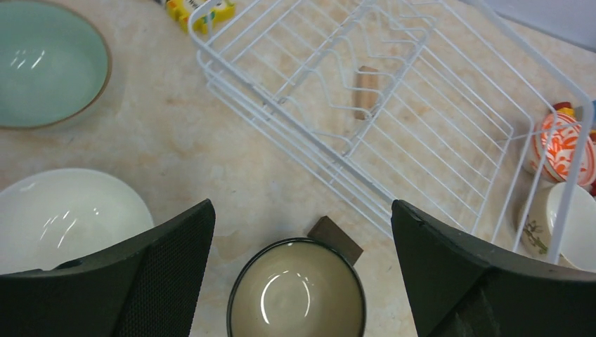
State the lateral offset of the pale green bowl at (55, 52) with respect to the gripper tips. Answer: 23 cm left
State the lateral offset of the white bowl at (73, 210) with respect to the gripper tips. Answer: 20 cm left
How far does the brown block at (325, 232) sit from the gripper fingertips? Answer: 19 cm
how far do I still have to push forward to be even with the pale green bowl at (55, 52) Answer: 18 cm
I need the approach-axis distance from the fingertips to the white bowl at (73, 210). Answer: 6 cm
